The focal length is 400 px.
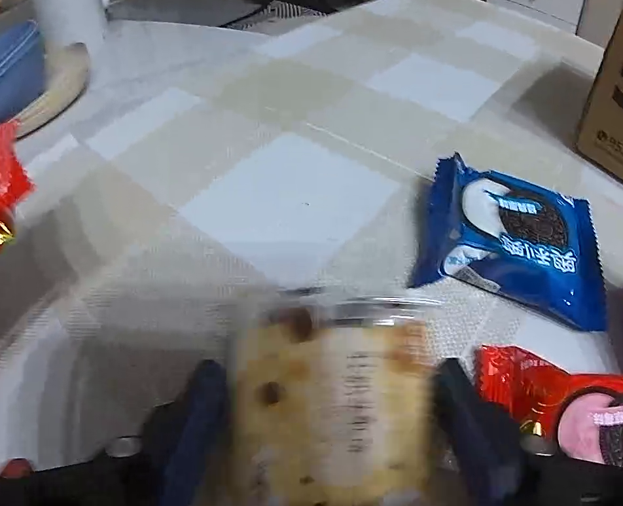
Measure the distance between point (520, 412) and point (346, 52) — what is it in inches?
10.87

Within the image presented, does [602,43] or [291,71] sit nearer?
[291,71]

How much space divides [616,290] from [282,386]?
144 millimetres

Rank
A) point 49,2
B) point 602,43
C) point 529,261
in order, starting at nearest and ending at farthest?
point 529,261 < point 49,2 < point 602,43

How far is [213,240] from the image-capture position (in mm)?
167

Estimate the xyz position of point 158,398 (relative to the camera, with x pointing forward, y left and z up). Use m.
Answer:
(0.123, 0.053, -0.049)

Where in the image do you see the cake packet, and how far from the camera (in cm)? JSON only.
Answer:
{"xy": [330, 418], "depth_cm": 10.1}

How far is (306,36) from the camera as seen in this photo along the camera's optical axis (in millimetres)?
310

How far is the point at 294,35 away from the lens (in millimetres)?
315

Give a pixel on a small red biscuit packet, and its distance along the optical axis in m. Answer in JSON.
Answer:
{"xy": [592, 418], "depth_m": 0.084}

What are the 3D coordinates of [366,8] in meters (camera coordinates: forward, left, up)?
(0.365, -0.055, 0.259)

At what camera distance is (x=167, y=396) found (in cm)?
12.4

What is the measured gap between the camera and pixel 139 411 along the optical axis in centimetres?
12.0

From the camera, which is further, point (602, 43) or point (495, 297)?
point (602, 43)

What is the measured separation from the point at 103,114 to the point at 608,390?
0.534 metres

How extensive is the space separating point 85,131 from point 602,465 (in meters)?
0.517

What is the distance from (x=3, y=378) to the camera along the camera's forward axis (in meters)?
0.127

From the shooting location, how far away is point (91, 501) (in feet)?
0.182

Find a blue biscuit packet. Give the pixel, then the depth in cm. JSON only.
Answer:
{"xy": [514, 241], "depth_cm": 12.4}

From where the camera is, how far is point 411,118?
8.58 inches
